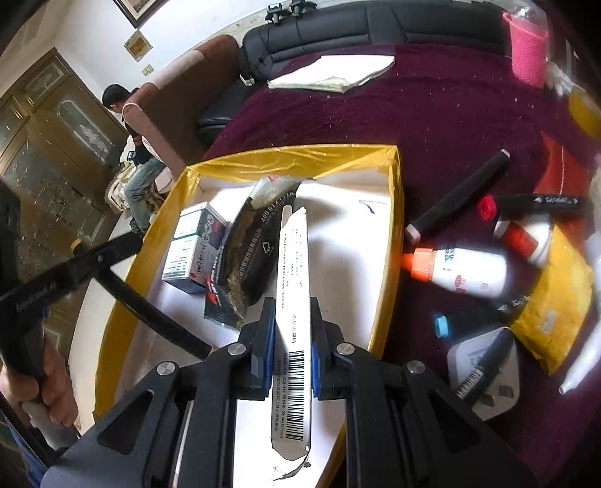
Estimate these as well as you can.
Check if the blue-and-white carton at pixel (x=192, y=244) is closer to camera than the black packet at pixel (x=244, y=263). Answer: no
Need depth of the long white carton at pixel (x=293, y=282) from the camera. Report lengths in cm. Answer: 10.4 centimetres
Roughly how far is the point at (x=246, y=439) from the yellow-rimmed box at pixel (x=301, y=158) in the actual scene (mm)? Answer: 224 millimetres
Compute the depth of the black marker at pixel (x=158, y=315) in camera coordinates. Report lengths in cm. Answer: 13.6 centimetres
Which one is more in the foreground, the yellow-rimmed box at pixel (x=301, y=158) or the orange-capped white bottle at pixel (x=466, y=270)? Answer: the orange-capped white bottle
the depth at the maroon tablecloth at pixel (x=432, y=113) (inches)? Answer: 7.9 inches
